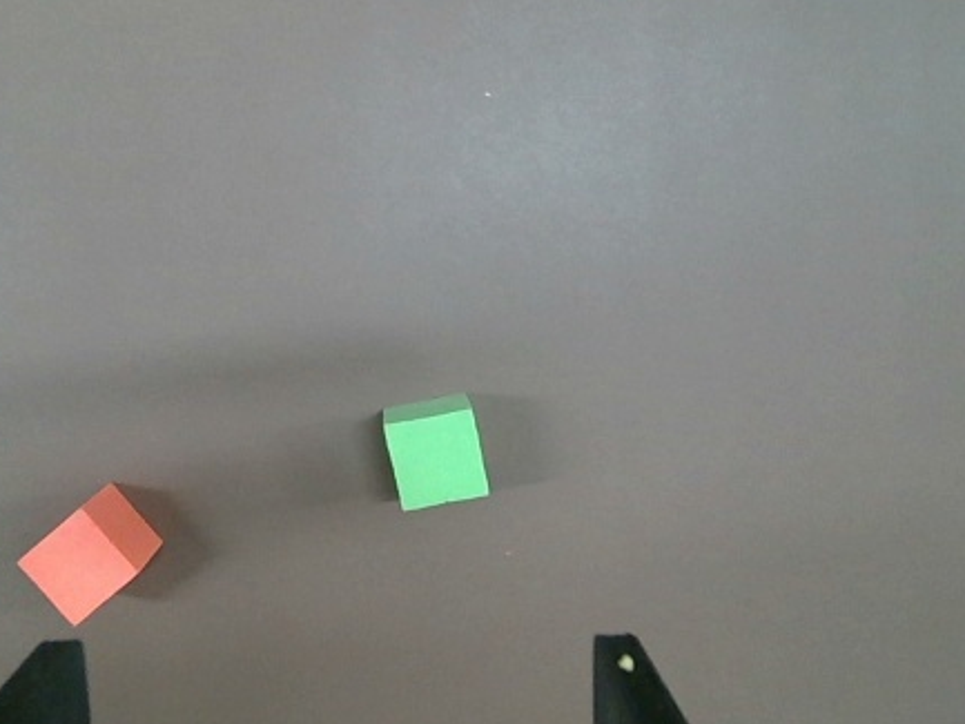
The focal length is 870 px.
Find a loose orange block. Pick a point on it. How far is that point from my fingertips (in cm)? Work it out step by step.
Where the fingertips would meet: at (342, 649), depth ~ 16.4 cm
Loose orange block: at (90, 553), depth ~ 57.6 cm
Ahead = object depth - fingertip depth = 57.6 - 16.4 = 41.2 cm
Right of the fingertips ~ -19.6 cm
Down from the fingertips ~ 8.6 cm
Distance = sqrt(ahead**2 + right**2 + down**2) = sqrt(41.2**2 + (-19.6)**2 + 8.6**2) = 46.4 cm
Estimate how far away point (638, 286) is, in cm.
60.5
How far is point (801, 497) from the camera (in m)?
0.622
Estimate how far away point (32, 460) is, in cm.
63.0
